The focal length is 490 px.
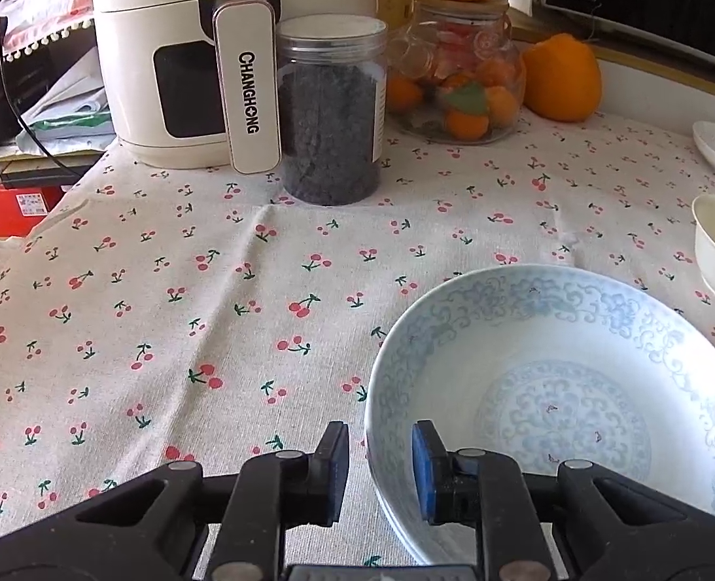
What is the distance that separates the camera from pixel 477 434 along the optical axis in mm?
187

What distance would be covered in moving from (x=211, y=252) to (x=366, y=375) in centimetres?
13.3

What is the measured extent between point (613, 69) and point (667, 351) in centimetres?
44.7

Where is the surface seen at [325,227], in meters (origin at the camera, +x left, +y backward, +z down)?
(0.021, -0.311, -0.041)

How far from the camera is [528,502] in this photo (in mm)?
77

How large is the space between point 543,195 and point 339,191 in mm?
156

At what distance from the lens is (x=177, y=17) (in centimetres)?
27.5

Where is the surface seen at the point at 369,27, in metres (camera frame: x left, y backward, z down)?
(-0.006, -0.272, -0.164)

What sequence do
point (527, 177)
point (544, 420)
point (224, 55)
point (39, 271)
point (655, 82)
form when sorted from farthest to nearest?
point (655, 82) → point (527, 177) → point (39, 271) → point (224, 55) → point (544, 420)

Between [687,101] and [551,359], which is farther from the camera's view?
[687,101]

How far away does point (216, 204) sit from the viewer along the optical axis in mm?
324

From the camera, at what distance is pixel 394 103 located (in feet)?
1.335

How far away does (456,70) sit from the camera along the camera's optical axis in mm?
376

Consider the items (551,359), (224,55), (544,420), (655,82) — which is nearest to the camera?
(544,420)

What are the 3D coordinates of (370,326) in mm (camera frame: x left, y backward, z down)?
(-7, -249, 19)

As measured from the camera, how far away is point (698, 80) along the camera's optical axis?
1.536 feet

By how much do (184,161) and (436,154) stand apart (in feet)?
0.657

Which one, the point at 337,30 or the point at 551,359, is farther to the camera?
the point at 337,30

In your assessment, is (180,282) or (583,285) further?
(180,282)

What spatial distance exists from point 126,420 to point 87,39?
29.58 inches

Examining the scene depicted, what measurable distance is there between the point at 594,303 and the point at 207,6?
298mm

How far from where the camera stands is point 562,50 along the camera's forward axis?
423 mm

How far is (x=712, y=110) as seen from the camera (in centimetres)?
48.6
